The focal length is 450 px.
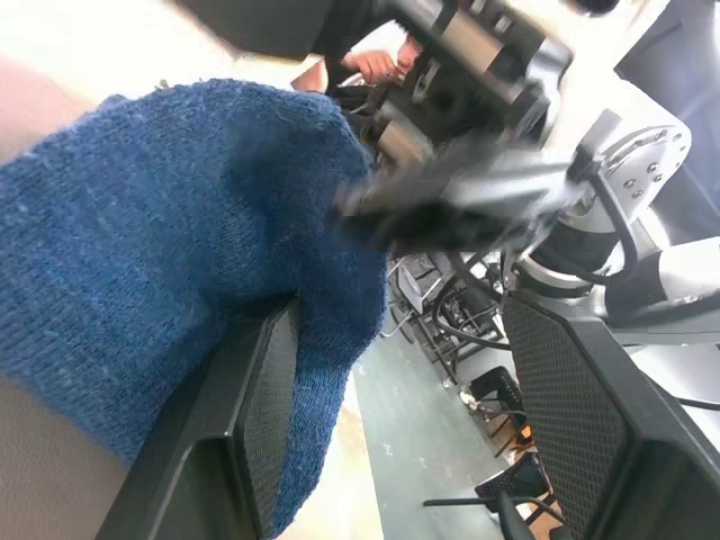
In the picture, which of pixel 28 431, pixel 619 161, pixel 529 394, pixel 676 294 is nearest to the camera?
pixel 28 431

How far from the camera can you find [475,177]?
0.083m

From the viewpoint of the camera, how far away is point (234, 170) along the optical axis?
0.275 ft

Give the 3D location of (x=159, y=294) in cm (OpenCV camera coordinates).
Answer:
(-3.5, 0.4, 7.8)

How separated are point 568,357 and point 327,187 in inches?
2.08

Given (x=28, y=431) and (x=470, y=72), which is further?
(x=470, y=72)

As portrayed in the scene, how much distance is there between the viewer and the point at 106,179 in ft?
0.218

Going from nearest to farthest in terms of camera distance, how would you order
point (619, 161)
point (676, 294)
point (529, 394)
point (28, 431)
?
point (28, 431) → point (529, 394) → point (619, 161) → point (676, 294)

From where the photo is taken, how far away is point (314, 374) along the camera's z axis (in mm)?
105

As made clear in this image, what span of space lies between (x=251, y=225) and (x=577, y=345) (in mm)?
64

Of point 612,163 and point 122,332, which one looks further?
point 612,163

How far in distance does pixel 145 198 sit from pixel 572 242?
242mm

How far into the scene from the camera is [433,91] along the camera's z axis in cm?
11.4

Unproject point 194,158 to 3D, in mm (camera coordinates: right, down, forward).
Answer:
(-29, -20, 76)

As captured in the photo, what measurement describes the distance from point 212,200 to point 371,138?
0.066m

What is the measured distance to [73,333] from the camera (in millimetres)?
64

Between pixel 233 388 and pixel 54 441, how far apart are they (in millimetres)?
29

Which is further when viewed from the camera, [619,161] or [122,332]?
[619,161]

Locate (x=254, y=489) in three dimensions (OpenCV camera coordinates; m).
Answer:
(-0.015, 0.031, 0.063)

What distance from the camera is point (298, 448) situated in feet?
0.330

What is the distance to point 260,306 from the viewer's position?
0.092 meters

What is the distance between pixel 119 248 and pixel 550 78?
10.0 centimetres

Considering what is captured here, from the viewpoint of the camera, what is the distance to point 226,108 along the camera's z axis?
0.077 metres
